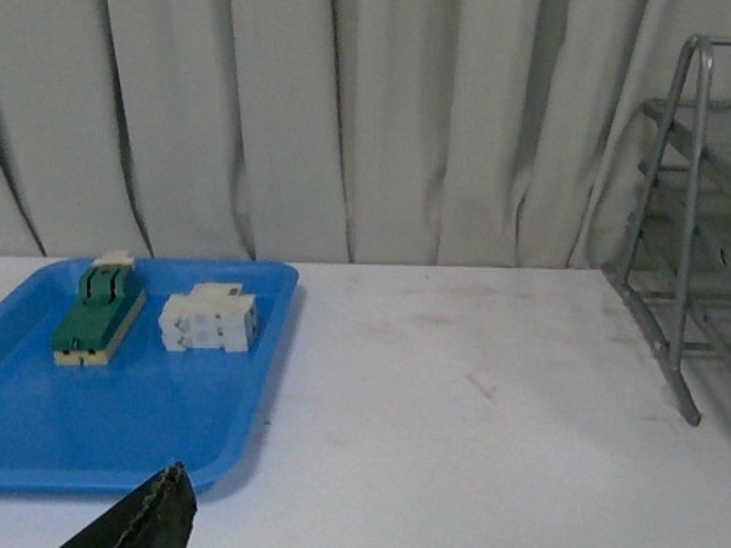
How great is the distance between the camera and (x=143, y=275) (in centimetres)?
70.1

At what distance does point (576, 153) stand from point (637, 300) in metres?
0.154

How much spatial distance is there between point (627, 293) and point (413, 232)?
0.226 metres

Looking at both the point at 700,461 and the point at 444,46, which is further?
the point at 444,46

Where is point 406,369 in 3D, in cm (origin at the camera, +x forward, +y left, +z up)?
(58.7, -3.5, -8.2)

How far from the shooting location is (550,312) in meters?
0.679

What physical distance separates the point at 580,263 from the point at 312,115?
327mm

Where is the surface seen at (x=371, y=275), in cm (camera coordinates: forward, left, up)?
(74.7, -0.7, -0.3)

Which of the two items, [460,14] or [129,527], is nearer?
[129,527]

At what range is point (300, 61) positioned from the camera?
2.107ft

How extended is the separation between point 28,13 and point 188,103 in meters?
0.153

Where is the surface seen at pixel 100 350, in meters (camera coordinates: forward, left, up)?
(0.582, 0.219, -0.064)

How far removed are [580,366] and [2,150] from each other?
0.605m

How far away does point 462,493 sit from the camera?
45.6 cm

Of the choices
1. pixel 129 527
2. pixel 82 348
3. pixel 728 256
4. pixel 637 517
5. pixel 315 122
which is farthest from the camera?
pixel 315 122

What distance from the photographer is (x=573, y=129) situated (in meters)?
0.667

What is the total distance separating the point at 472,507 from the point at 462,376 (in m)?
0.151

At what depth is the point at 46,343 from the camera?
62.4cm

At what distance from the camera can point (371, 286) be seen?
72.6 cm

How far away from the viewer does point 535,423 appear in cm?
52.0

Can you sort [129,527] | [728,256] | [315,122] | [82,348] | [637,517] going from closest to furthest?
[129,527] < [637,517] < [728,256] < [82,348] < [315,122]

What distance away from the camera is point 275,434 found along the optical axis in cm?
51.3

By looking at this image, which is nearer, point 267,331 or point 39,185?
point 267,331
